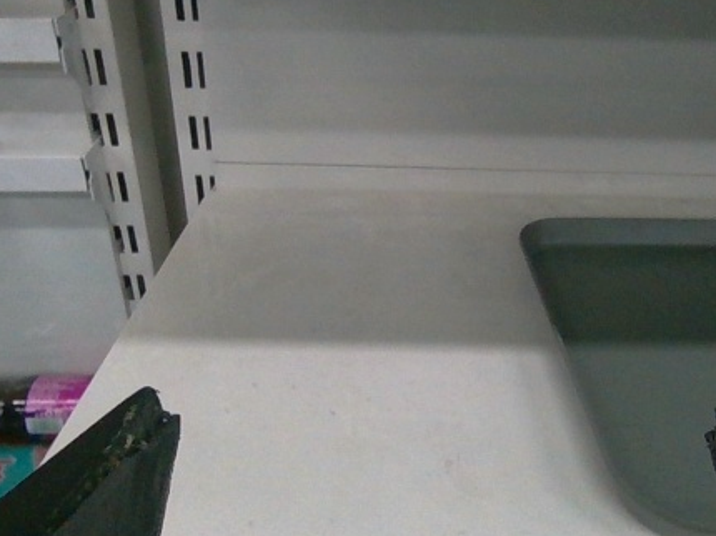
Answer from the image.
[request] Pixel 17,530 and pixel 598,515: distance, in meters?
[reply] 0.233 m
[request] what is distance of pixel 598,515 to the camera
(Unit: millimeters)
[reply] 255 mm
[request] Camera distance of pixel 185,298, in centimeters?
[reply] 39.9 cm
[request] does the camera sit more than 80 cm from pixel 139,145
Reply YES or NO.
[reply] NO
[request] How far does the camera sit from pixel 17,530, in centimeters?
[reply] 7.5 cm
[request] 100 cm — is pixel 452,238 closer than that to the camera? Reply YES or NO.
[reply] YES
